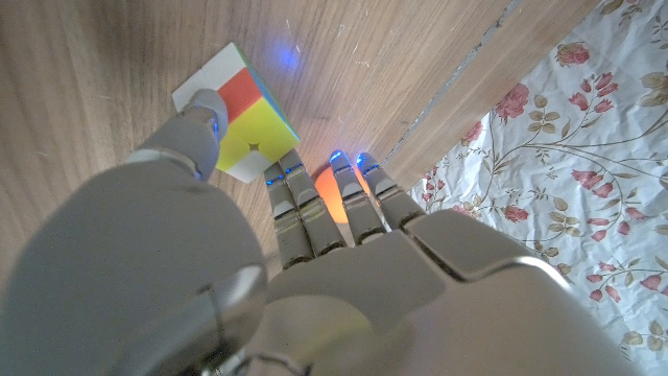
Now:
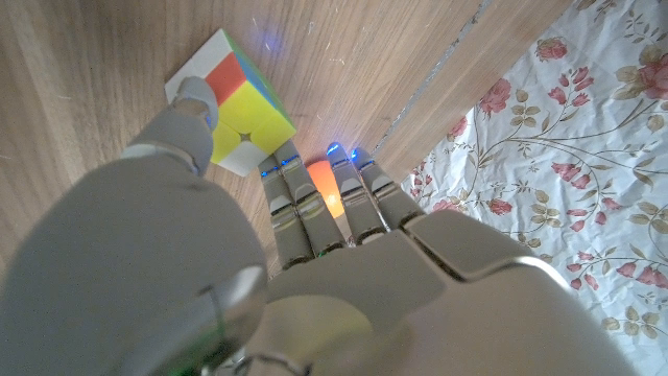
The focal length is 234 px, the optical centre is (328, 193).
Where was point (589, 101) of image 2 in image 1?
[612, 108]
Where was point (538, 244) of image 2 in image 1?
[555, 253]
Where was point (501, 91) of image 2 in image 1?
[518, 96]
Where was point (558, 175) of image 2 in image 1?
[579, 183]
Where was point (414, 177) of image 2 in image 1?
[426, 181]
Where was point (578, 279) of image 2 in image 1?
[599, 290]
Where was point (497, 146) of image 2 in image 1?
[513, 152]
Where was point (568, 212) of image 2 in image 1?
[588, 221]
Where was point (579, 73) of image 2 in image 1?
[602, 79]
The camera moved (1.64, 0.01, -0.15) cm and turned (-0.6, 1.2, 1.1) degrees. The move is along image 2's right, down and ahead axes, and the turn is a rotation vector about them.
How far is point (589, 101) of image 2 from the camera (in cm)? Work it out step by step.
Same point in image 1: (612, 108)
Lens distortion: small, but non-square pixels can throw off triangulation
Estimated depth ~ 37.7 cm
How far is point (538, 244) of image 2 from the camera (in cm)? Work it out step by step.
Same point in image 1: (555, 253)
Lens distortion: small
With the camera's turn undone = (555, 253) rotated by (0.6, -1.2, -1.1) degrees = (546, 245)
Shift in x = 546 - 538 = 8 px, too small to triangulate
Estimated depth ~ 46.1 cm
